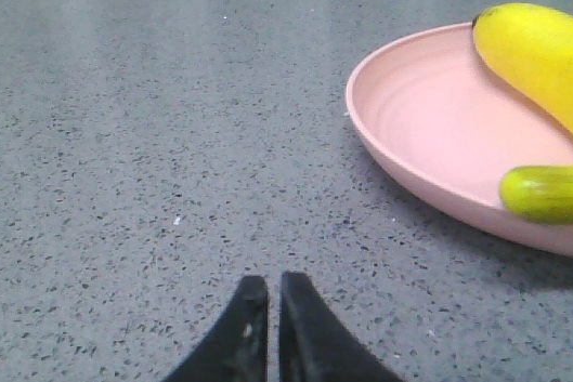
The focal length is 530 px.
Question: Compute the lateral displacement of the banana located at <562, 79> from the center of the fingertips.
1: right: 128 millimeters
2: left: 128 millimeters
Answer: 1

Question: Are my finger tips less than 300 millimeters off from the plate located at <432, 128>?
1: Yes
2: No
Answer: 1

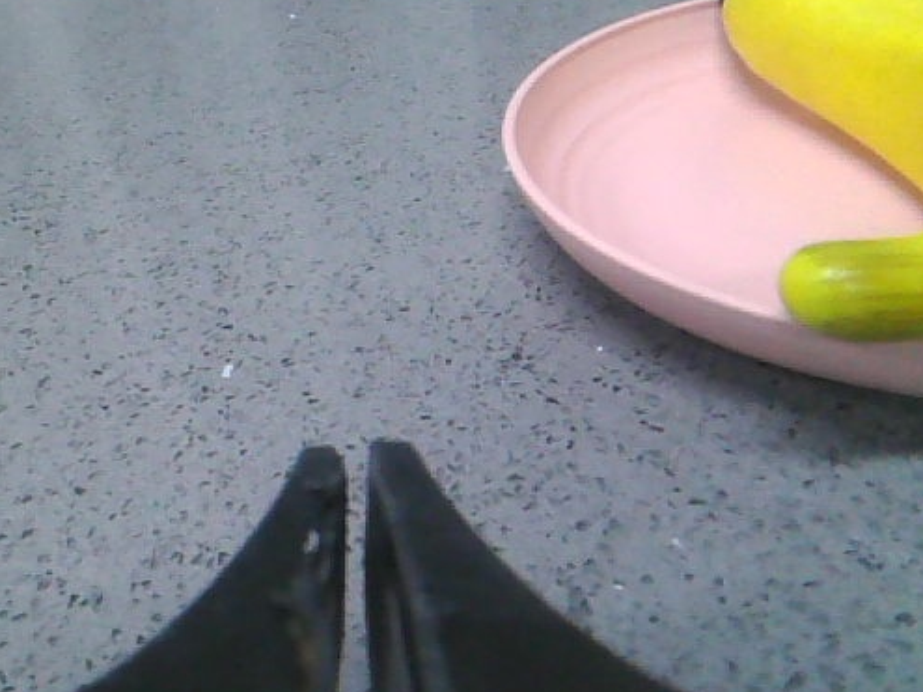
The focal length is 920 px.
Question: Compute the lateral displacement of the plate located at <649, 183> from the center of the fingertips.
1: left: 88 millimeters
2: right: 88 millimeters
Answer: 2

Question: Are my finger tips less than 300 millimeters off from the banana located at <854, 51>?
1: Yes
2: No
Answer: 1

